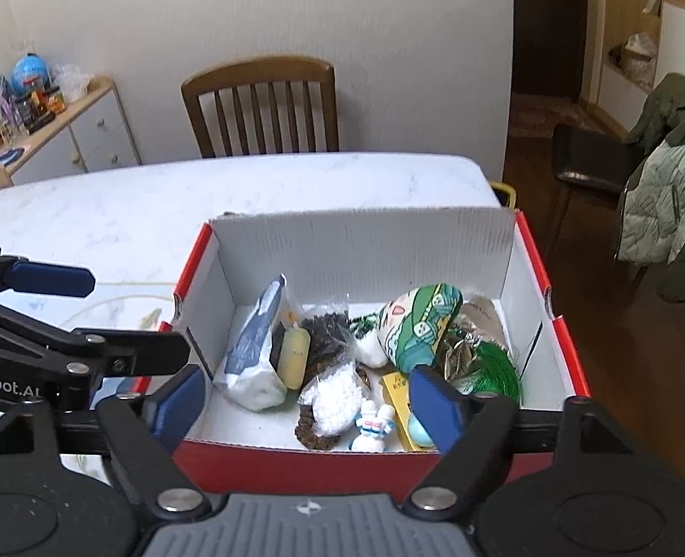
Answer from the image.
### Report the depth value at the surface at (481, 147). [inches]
53.5 inches

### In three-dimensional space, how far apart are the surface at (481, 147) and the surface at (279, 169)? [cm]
94.7 centimeters

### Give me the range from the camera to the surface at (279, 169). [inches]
25.6 inches

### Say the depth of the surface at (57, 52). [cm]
109.6 centimeters

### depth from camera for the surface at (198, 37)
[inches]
44.2 inches

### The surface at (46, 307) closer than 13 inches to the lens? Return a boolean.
false

